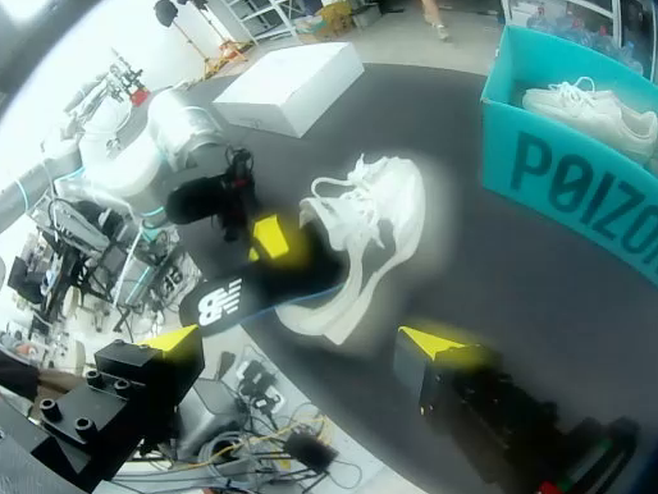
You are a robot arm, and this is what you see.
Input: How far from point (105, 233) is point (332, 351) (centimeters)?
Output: 240.8 centimeters
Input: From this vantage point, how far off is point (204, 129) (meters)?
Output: 0.313 meters
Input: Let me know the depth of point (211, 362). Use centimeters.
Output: 130.0 centimeters
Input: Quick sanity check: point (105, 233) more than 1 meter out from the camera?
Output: yes
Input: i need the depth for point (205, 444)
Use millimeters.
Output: 806 millimeters
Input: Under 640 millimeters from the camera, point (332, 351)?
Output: yes
